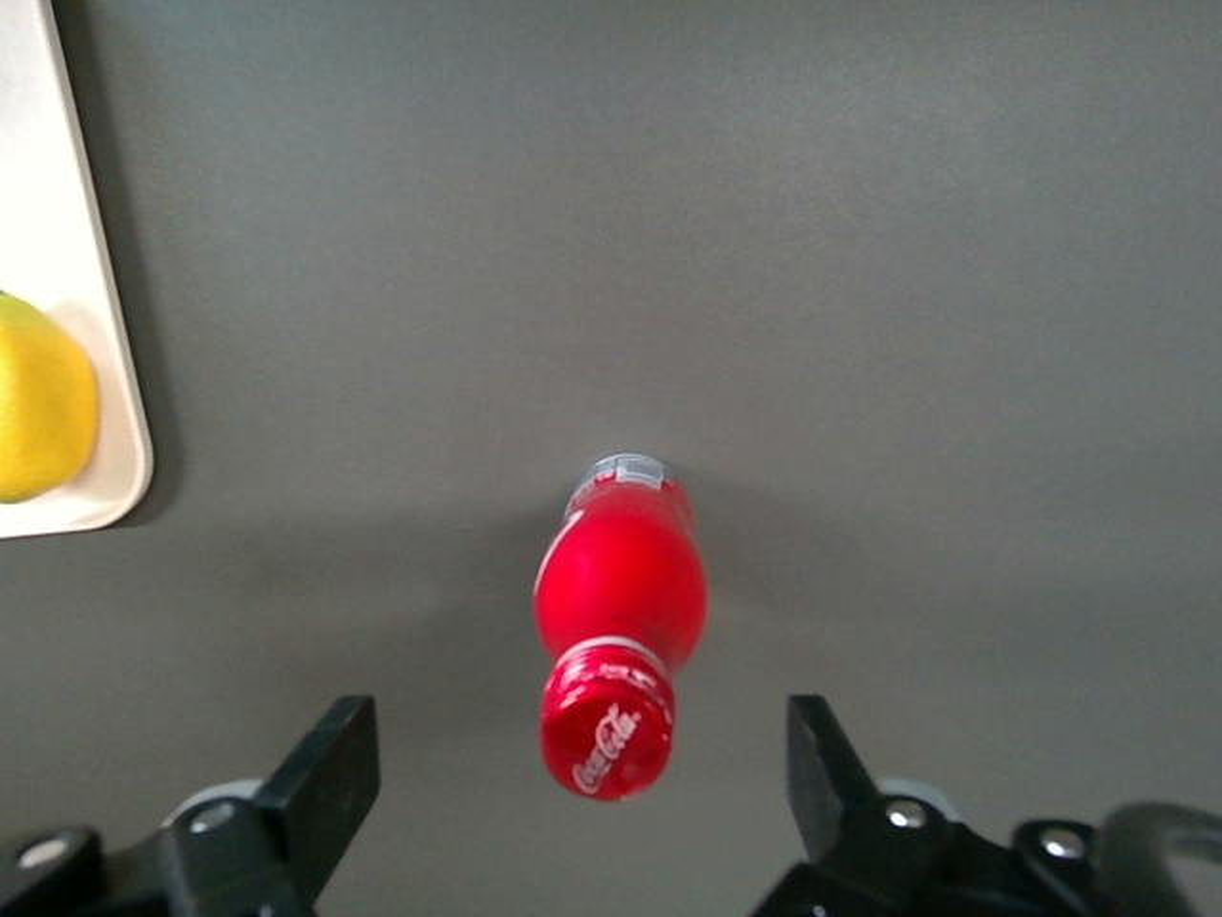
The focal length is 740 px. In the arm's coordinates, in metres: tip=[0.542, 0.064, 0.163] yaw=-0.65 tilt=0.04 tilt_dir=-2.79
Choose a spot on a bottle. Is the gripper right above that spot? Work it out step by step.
Bottle: at (621, 574)
Going straight down, the gripper lands at: (573, 712)
Gap right in the picture ≈ 0.009 m
Gap up in the picture ≈ 0.017 m
Picture right, in the arm's axes = (cos(yaw), sin(yaw)) = (cos(-0.65), sin(-0.65)) = (0.796, -0.605)
Picture up, in the arm's axes = (-sin(yaw), cos(yaw)) = (0.605, 0.796)
Move = gap right * picture right + gap up * picture up = 0.009 * (0.796, -0.605) + 0.017 * (0.605, 0.796) = (0.017, 0.008) m
New position = tip + move = (0.542, 0.064) + (0.017, 0.008) = (0.559, 0.072) m
Distance to move = sqrt(0.017^2 + 0.008^2) = 0.019 m
Lined up (within 0.02 m)? 0.019 < 0.02, so yes
